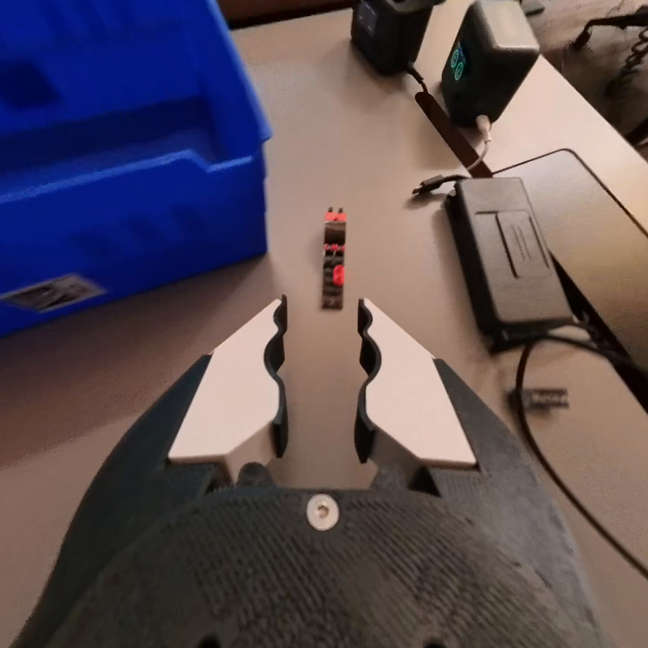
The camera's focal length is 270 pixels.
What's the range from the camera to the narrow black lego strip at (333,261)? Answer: about 8.2 inches
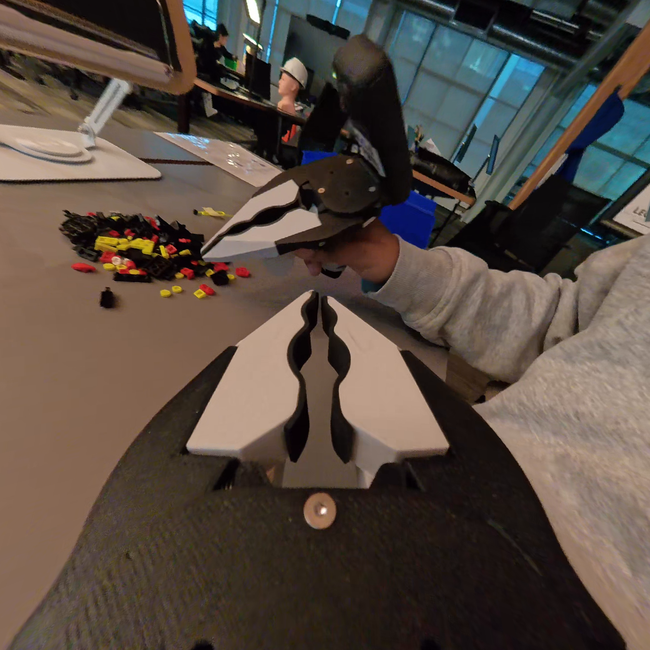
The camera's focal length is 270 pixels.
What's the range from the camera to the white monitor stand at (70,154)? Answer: about 14.6 inches
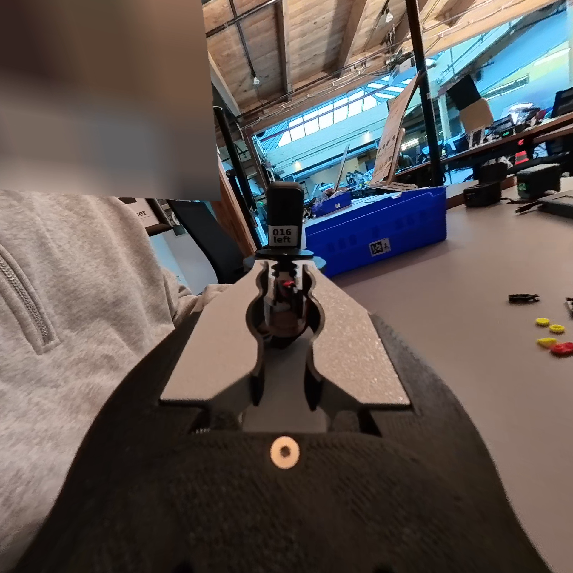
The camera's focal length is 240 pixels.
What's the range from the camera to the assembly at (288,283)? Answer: about 6.8 inches
